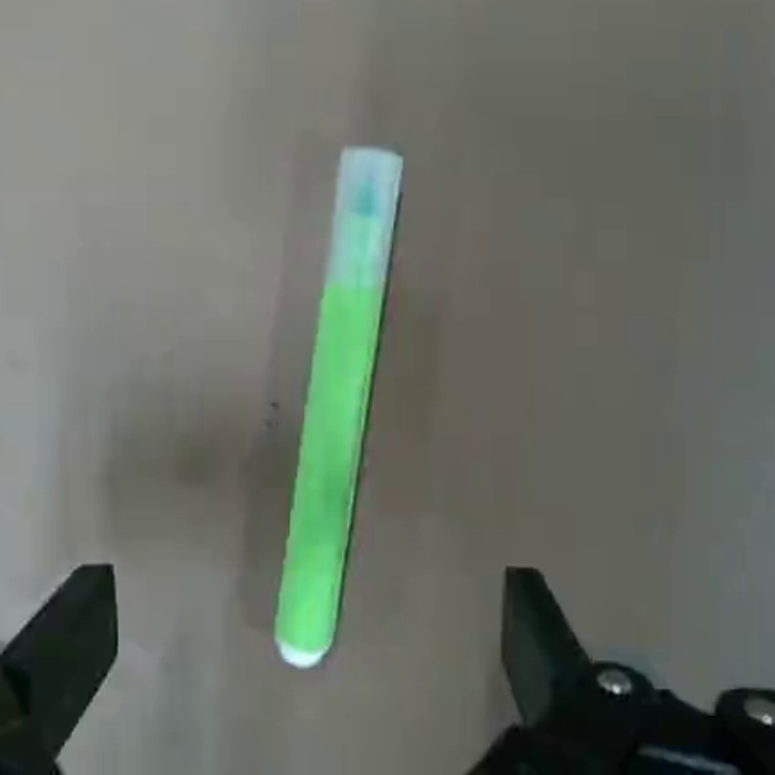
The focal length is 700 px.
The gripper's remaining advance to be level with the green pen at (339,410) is 0.017 m.
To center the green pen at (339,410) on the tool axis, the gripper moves 0.005 m to the right and 0.035 m up.
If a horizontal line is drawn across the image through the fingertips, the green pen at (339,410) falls above it.
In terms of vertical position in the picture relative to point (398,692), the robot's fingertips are further up.
